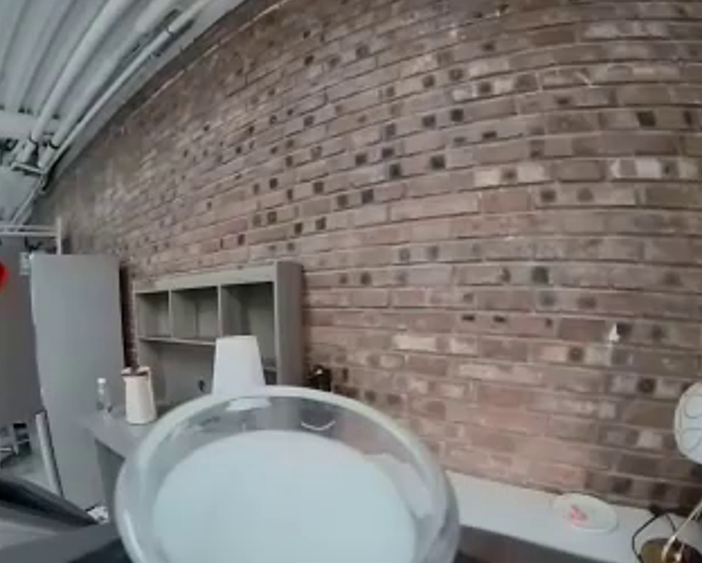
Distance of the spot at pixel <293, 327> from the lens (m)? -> 1.054 m.
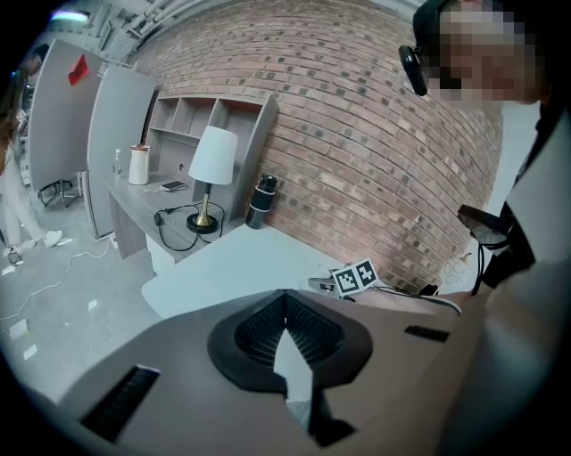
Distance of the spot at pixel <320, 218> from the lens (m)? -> 0.650 m.
